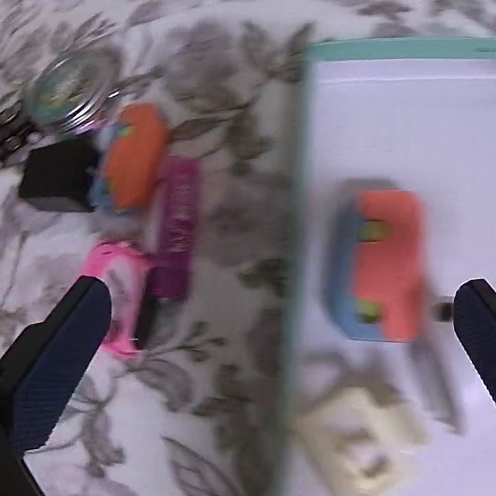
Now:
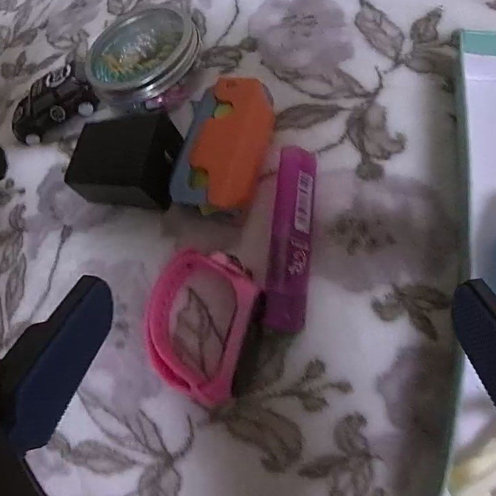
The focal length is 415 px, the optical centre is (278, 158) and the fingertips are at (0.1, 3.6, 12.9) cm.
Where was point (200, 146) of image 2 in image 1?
[110, 162]
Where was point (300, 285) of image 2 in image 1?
[183, 263]
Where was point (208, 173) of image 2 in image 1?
[114, 183]
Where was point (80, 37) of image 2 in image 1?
[29, 75]
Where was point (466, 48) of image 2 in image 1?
[321, 57]
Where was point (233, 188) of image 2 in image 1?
[131, 193]
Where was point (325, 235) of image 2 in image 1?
[205, 223]
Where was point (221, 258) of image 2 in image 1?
[127, 246]
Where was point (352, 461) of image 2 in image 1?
[231, 403]
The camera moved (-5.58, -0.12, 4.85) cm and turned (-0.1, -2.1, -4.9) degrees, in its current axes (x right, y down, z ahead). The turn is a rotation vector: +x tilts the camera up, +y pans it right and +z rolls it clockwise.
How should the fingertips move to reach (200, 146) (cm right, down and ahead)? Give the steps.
Same point in image 1: (110, 162)
Lens distortion: too large to triangulate
Depth by eye ≈ 19.0 cm
Right of the camera = (x − centre x) × depth / focal length = (200 − 278) × 19.0 / 415 = -3.6 cm
Down from the camera = (y − centre y) × depth / focal length = (146 − 158) × 19.0 / 415 = -0.5 cm
Offset = (right, down, depth) − fingertips = (-3.6, -0.5, 19.0) − (0.1, 3.6, 12.9) = (-3.7, -4.1, 6.1) cm
Would the fingertips close on that exact spot? no
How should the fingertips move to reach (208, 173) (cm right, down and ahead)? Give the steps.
Same point in image 1: (114, 183)
Lens distortion: too large to triangulate
Depth by eye ≈ 18.1 cm
Right of the camera = (x − centre x) × depth / focal length = (208 − 278) × 18.1 / 415 = -3.1 cm
Down from the camera = (y − centre y) × depth / focal length = (173 − 158) × 18.1 / 415 = 0.7 cm
Offset = (right, down, depth) − fingertips = (-3.1, 0.7, 18.1) − (0.1, 3.6, 12.9) = (-3.2, -2.9, 5.2) cm
Would the fingertips close on that exact spot? no
